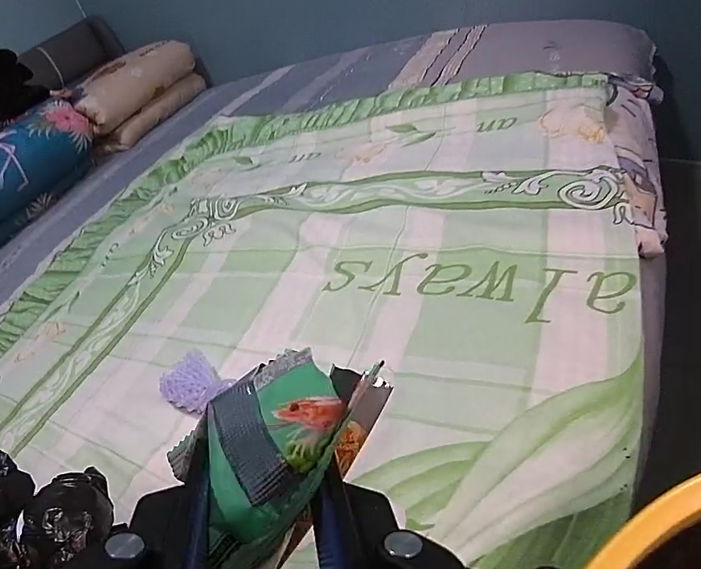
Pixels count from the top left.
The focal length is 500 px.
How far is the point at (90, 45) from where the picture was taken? 207.1 centimetres
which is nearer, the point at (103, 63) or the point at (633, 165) The point at (633, 165)
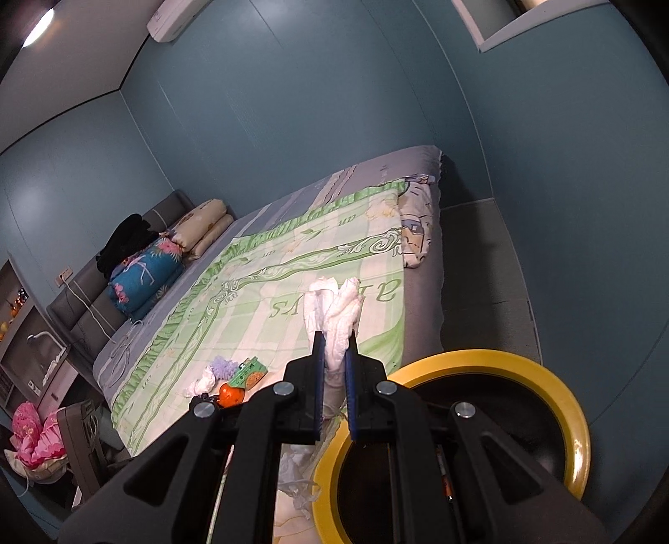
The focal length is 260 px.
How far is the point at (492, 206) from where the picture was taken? 133.0 centimetres
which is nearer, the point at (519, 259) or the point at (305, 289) The point at (305, 289)
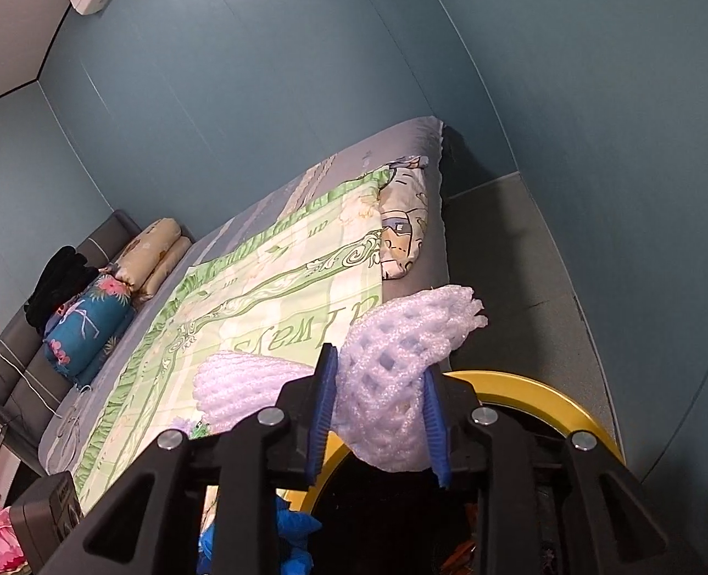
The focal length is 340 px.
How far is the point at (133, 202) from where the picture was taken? 217.3 centimetres
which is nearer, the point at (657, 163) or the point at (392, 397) The point at (392, 397)
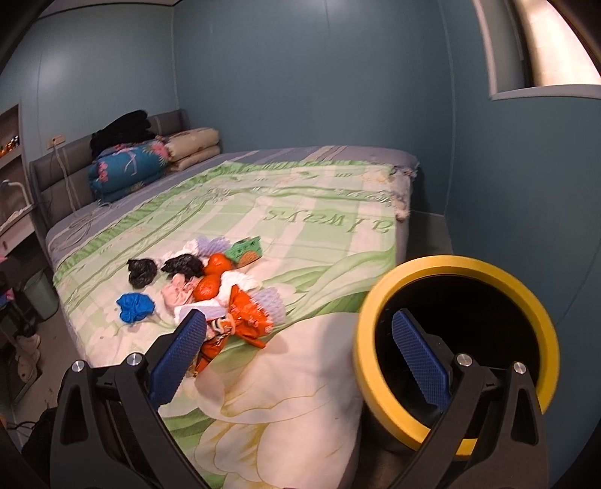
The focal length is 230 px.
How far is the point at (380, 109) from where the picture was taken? 137.8 centimetres
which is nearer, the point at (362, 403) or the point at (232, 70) The point at (362, 403)
